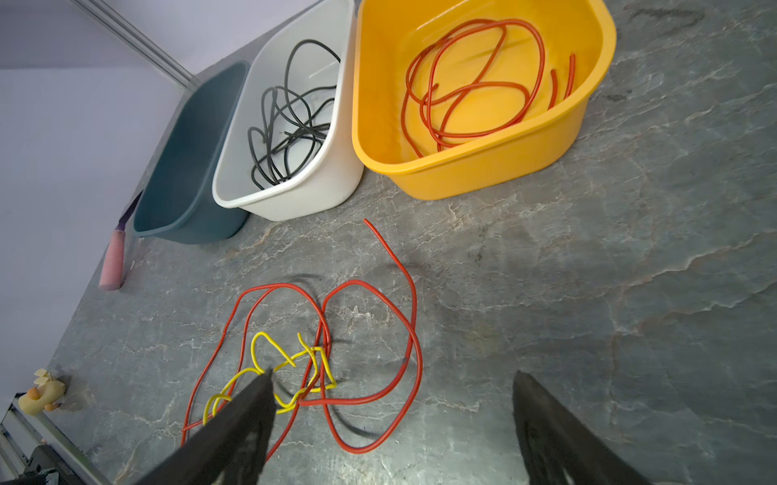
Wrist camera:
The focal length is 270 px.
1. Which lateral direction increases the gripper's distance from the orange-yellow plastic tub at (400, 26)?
left
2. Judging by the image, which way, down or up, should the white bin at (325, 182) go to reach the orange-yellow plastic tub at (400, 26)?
up
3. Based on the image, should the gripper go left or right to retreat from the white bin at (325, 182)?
right
